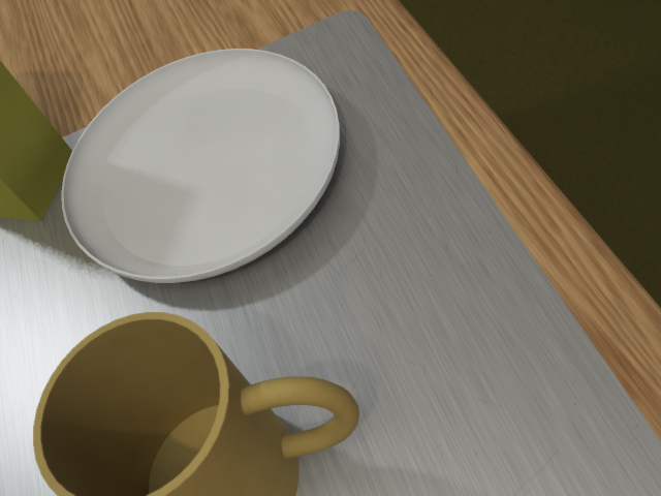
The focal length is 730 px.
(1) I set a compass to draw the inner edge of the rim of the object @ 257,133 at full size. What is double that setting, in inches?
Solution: 6 inches
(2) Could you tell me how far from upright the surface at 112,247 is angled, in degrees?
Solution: 65°
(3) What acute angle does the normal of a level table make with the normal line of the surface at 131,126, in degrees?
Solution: 24°
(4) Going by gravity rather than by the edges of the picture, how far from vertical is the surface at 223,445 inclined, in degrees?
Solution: 0°
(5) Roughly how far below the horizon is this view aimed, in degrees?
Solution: 55°
